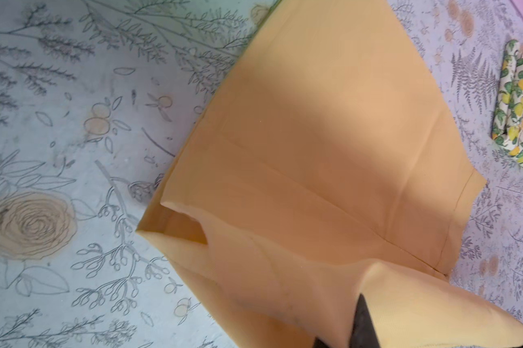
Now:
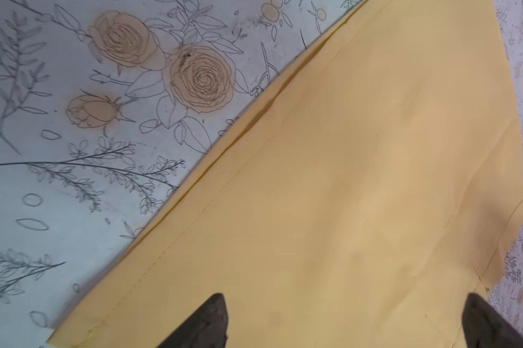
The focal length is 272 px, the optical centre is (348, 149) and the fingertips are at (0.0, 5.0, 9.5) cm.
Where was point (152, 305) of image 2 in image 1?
out of view
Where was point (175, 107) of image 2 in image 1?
[7, 265]
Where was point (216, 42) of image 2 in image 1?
[37, 183]
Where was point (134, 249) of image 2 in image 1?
out of view
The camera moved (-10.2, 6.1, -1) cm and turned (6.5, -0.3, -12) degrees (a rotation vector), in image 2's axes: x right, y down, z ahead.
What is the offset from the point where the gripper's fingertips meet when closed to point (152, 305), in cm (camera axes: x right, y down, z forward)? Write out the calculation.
Same point in image 1: out of view, so can't triangulate
Depth by eye: about 15.9 cm
Right of the camera: about -11.5 cm
Down from the camera: about 8.5 cm
From the fingertips = (right, down, depth) - fingertips = (-11.5, 8.5, 15.9) - (0.0, 5.0, 9.5) = (-11.5, 3.5, 6.4) cm
If I closed now, would that point be between the fingertips? no
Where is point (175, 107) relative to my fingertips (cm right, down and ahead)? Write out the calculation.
Same point in image 1: (7, 265)
Lens distortion: small
Corrected for the turn = (7, 265) rotated by (-6.5, 0.3, 12) degrees = (-24, 224)
Disparity in x = -24 - 175 = -199 px
Pixels from centre = -24 - 348 = -372 px
Depth = (focal length * move right - pixels from centre * move ahead) / disparity = (272 * (-10.2) - (-372) * (-1)) / (-199) = (-2774.4 - 372) / (-199) = -3146.4 / (-199) = 15.8 cm
Right of the camera = (x - centre x) * depth / focal length = (175 - 348) * 15.8 / 272 = -10.0 cm
Down from the camera = (y - centre y) * depth / focal length = (107 - 149) * 15.8 / 272 = -2.4 cm
From the fingertips = (right, down, depth) - fingertips = (-10.0, -2.4, 15.8) - (0.0, 5.0, 9.5) = (-10.0, -7.4, 6.3) cm
If I closed now, would that point be between the fingertips? no
